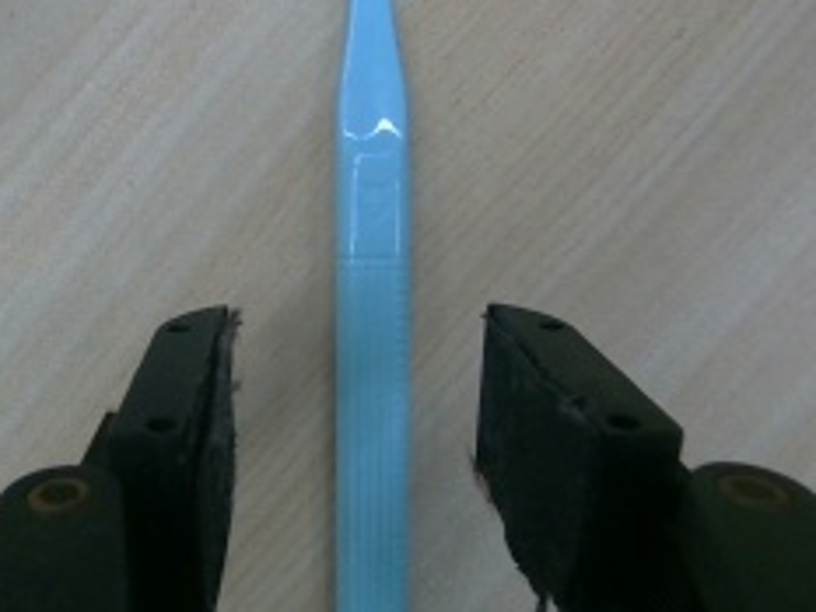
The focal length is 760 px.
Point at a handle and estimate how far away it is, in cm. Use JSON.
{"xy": [372, 417], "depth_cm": 13.1}
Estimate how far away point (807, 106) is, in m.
0.132
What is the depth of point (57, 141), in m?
0.131
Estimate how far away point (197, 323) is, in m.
0.096
